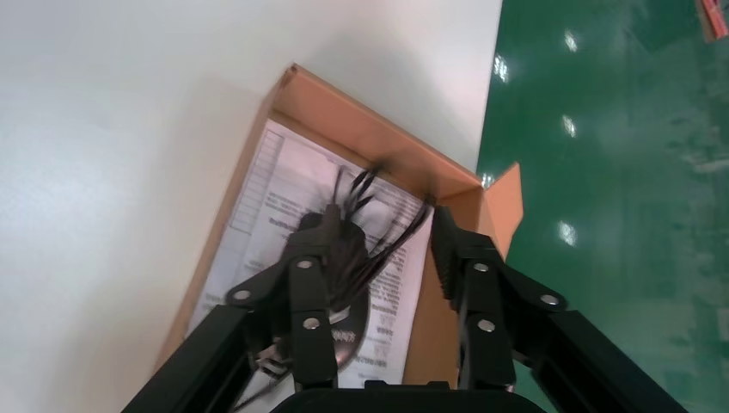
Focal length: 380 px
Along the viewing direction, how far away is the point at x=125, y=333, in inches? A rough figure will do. 8 in
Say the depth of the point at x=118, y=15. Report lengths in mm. 231 mm
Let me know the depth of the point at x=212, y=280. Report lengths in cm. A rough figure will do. 23 cm
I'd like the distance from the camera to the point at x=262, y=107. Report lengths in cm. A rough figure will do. 26 cm
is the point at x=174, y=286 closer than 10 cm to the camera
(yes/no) No
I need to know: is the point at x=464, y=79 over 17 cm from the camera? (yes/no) Yes
